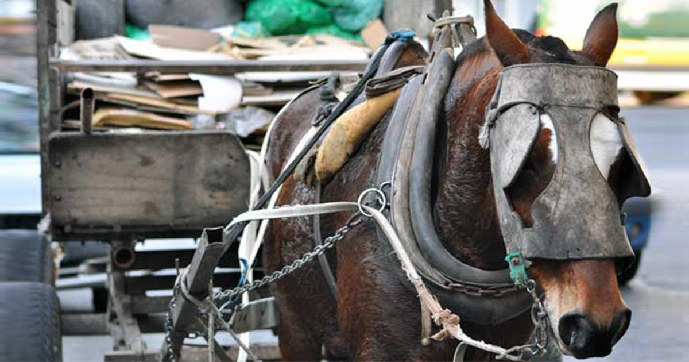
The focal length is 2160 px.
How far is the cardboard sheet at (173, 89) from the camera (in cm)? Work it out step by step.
Edge pixels: (149, 89), (202, 90)
Actual size ~ 25.1 cm
Size in the image = sqrt((202 - 149)**2 + (90 - 89)**2) = 53 px
Depth = focal length * actual size / size in the image = 2160 * 25.1 / 53 = 1022.9 cm
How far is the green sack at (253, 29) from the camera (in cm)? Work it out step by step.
Edge pixels: (231, 33), (270, 33)
Actual size ~ 20.7 cm
Size in the image = 270 - 231 = 39 px
Depth = focal length * actual size / size in the image = 2160 * 20.7 / 39 = 1146.5 cm
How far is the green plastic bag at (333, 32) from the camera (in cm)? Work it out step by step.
Edge pixels: (306, 30), (362, 39)
Actual size ~ 30.9 cm
Size in the image = sqrt((362 - 306)**2 + (39 - 30)**2) = 57 px
Depth = focal length * actual size / size in the image = 2160 * 30.9 / 57 = 1170.9 cm
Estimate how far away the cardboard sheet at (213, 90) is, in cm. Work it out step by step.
Edge pixels: (189, 74), (239, 105)
Actual size ~ 27.4 cm
Size in the image = sqrt((239 - 189)**2 + (105 - 74)**2) = 59 px
Depth = focal length * actual size / size in the image = 2160 * 27.4 / 59 = 1003.1 cm
